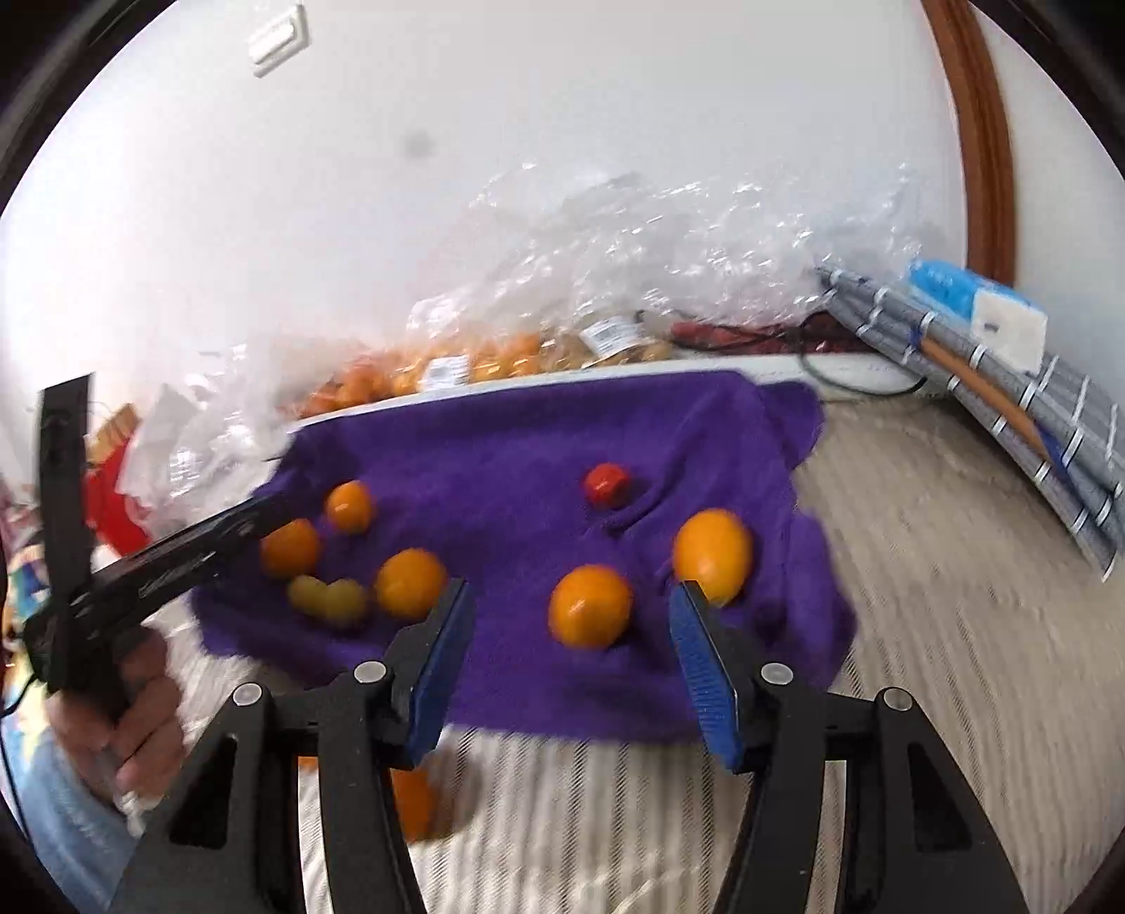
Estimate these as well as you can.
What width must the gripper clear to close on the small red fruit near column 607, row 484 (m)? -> Something like 0.024 meters.
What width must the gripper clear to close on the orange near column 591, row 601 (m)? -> Something like 0.031 meters.
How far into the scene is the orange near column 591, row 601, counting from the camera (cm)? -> 15.9 centimeters, roughly.
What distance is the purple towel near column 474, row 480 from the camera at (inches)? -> Approximately 10.9 inches.
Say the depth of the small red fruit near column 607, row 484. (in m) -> Close to 0.220 meters.
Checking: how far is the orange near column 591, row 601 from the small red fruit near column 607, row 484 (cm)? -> It's about 7.6 centimeters.
